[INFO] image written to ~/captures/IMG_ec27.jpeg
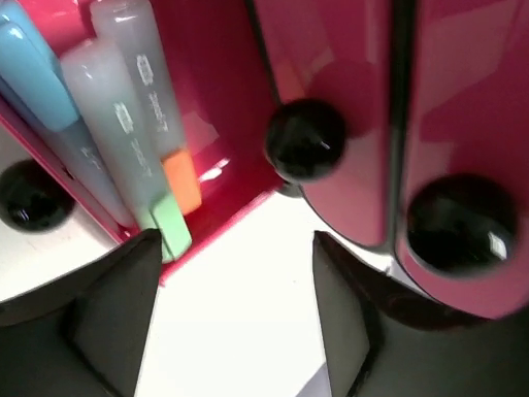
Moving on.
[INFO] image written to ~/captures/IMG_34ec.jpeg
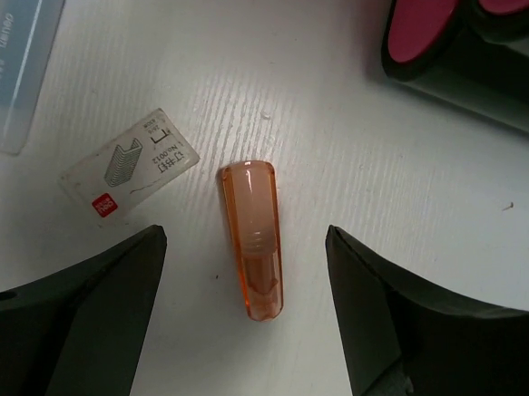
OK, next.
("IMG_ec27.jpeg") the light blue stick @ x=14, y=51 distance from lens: 13.1 cm
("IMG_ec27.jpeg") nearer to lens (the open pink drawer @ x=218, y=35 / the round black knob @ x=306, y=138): The round black knob
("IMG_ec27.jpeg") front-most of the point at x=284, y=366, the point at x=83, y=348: The point at x=83, y=348
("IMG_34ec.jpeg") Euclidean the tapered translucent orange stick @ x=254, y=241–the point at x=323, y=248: 4.7 cm
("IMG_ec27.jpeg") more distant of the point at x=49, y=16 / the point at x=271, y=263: The point at x=271, y=263
